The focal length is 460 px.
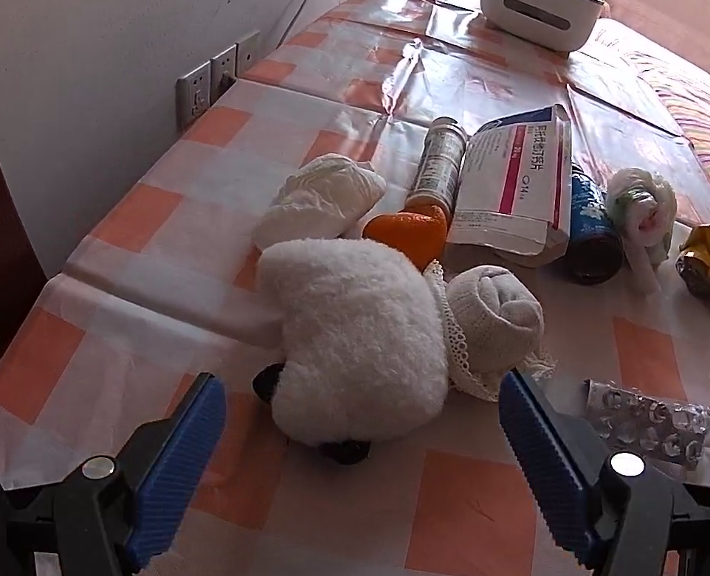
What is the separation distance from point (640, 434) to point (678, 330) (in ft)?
0.38

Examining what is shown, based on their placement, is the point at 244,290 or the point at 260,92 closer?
the point at 244,290

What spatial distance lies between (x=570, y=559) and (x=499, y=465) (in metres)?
0.06

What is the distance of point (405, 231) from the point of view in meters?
0.23

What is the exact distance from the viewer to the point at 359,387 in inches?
6.22

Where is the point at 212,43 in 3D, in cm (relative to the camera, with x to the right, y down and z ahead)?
(-22.7, -38.0, 61.1)

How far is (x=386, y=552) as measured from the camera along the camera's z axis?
0.16 metres

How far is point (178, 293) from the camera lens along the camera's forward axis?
0.719 feet

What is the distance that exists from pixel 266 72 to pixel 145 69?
0.724 ft

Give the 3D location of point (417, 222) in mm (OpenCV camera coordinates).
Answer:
(33, -34, 235)

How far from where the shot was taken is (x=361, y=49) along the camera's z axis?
1.530ft

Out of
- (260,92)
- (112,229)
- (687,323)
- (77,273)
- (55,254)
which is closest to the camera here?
(77,273)

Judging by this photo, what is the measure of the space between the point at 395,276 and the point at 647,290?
0.685 ft

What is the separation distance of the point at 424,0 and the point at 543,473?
31.53 inches

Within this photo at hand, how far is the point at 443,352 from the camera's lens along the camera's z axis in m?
0.18

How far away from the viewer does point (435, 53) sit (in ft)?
1.63

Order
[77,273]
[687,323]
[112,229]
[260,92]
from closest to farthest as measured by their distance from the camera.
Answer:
[77,273] < [112,229] < [687,323] < [260,92]

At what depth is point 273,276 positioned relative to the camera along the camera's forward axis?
0.20 metres

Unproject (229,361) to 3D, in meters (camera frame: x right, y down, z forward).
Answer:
(-0.057, 0.034, 0.201)

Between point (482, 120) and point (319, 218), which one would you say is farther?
point (482, 120)

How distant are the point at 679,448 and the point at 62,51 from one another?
588 millimetres

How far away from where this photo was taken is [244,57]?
729 millimetres

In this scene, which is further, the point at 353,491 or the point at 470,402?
the point at 470,402
